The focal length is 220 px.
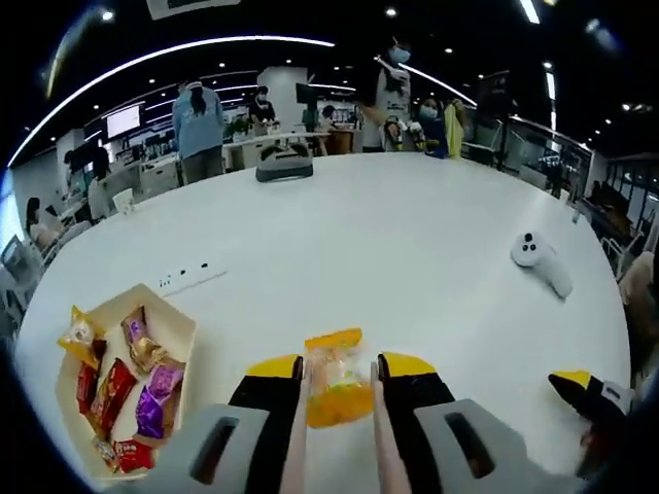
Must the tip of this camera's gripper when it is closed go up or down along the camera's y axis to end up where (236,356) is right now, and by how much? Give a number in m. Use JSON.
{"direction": "down", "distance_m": 0.034}

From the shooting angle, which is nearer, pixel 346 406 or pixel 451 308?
pixel 346 406

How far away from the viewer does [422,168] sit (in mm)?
765

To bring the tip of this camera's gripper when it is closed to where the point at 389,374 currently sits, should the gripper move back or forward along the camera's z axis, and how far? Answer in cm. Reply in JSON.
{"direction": "back", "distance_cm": 4.5}

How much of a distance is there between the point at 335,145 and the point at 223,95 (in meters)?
3.22

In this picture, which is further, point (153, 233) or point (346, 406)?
point (153, 233)

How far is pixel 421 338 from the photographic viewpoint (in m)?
0.17

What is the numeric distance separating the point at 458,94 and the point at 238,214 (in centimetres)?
603.3

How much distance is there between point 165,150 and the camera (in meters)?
3.66

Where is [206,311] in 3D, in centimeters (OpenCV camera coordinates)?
(-13.3, 5.9, 18.9)

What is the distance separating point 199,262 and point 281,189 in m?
0.30

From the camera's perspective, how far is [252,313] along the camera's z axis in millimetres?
192

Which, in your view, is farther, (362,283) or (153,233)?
(153,233)

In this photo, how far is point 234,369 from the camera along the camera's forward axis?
14.2 cm

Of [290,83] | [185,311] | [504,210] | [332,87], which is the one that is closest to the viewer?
[185,311]

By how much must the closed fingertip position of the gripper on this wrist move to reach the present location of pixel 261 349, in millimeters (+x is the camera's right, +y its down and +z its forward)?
(-59, 28, 36)

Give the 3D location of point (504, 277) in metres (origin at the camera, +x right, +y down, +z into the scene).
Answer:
(0.227, 0.031, 0.230)

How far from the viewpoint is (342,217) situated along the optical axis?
362mm

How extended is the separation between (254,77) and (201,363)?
6172 mm

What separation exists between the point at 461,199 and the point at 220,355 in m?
0.58

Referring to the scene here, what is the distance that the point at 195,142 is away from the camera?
128.8 centimetres

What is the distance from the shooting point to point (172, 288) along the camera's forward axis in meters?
0.21

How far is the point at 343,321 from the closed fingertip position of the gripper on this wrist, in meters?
0.07

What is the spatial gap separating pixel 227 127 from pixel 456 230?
294.7cm

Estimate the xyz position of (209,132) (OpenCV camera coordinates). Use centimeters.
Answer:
(-101.5, -97.8, 132.7)

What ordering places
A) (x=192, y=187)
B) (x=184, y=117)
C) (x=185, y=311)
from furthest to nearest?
1. (x=184, y=117)
2. (x=192, y=187)
3. (x=185, y=311)

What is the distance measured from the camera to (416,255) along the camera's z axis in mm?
272
